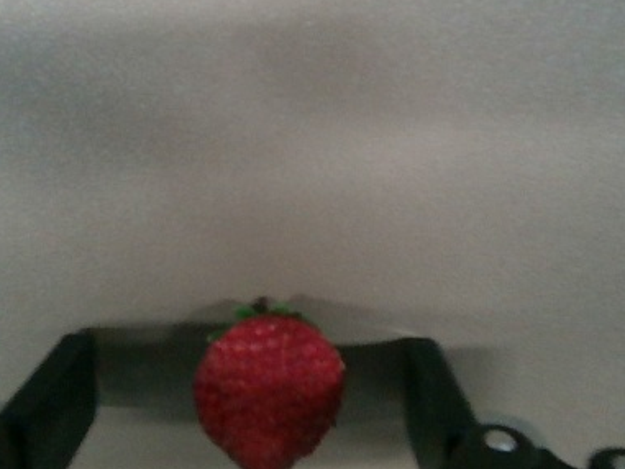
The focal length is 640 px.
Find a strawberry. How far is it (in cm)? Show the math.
Position in the image: (268, 387)
Endpoints: (216, 443), (322, 337)
Size in the image = sqrt((322 - 216)^2 + (443 - 337)^2) = 150 px
Actual size ≈ 3.1 cm
Distance = focal length * actual size / size in the image = 640 * 3.1 / 150 = 13.2 cm
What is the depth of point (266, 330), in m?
0.130
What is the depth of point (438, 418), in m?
0.121
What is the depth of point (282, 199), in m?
0.136
